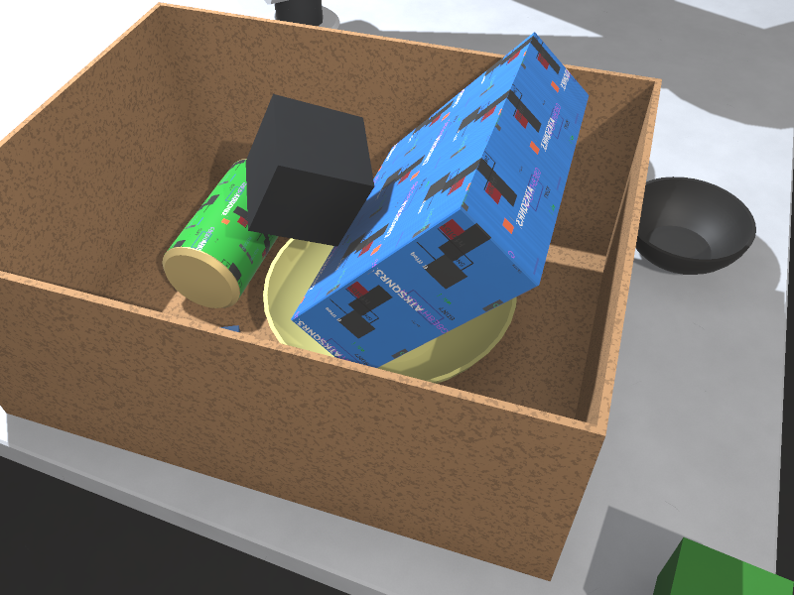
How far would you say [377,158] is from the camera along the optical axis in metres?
0.636

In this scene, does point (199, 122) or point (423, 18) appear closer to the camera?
point (199, 122)

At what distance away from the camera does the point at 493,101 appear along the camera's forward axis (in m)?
0.445

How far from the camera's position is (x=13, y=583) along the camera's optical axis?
1.371 m

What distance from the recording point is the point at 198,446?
0.467m

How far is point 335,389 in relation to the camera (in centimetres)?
36.2

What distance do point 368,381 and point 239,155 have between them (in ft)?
1.327

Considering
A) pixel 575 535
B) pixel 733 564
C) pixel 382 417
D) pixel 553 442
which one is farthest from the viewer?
pixel 575 535

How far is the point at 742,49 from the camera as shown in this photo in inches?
33.77

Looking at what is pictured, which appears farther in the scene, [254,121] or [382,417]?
[254,121]

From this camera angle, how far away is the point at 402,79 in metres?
0.570

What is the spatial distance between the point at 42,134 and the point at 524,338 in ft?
1.241

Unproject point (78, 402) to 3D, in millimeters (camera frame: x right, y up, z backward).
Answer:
(-208, -68, -476)

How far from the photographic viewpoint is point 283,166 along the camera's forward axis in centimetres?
42.3

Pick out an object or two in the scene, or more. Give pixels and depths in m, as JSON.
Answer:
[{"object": "can", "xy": [217, 246], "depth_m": 0.553}, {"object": "cube", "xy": [307, 172], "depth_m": 0.430}]

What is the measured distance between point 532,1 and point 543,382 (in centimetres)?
60.6

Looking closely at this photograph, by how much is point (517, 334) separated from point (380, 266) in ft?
0.686

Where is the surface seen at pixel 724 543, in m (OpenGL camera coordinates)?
(0.207, -0.156, -0.460)
